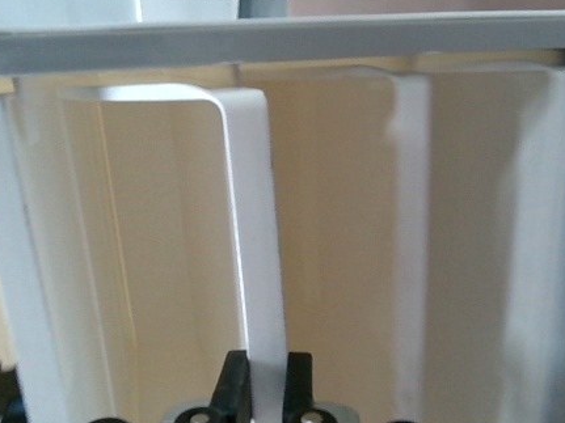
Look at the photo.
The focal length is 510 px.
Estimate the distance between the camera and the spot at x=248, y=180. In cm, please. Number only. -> 14.0
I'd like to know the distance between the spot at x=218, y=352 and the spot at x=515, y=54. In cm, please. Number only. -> 19.5
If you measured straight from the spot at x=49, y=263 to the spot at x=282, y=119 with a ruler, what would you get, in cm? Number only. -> 12.2
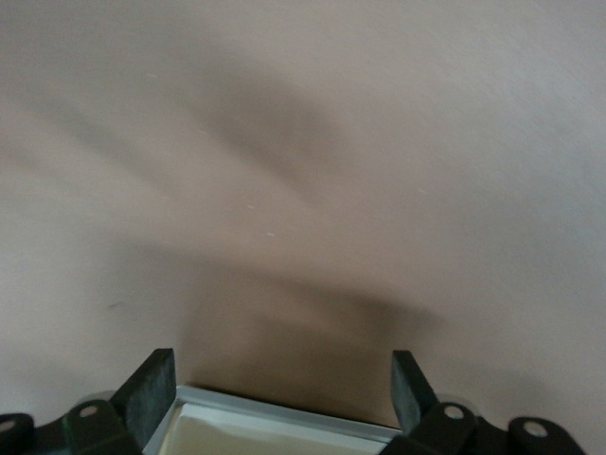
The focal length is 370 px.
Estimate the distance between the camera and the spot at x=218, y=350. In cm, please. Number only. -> 35.2
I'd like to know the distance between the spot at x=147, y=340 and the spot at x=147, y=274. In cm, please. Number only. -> 8.8
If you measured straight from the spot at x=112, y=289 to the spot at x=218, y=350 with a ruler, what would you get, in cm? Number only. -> 11.1
